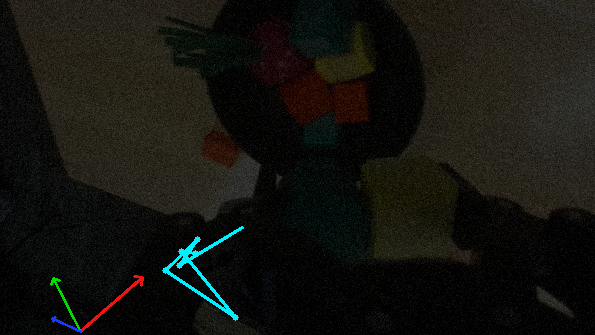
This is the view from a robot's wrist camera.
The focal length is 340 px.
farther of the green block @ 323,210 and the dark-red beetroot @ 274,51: The dark-red beetroot
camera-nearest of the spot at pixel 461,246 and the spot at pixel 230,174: The spot at pixel 461,246
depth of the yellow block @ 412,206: 12.9 cm
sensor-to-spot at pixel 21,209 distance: 251.0 cm
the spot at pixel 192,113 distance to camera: 38.6 cm
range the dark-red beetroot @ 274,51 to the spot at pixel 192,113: 16.6 cm
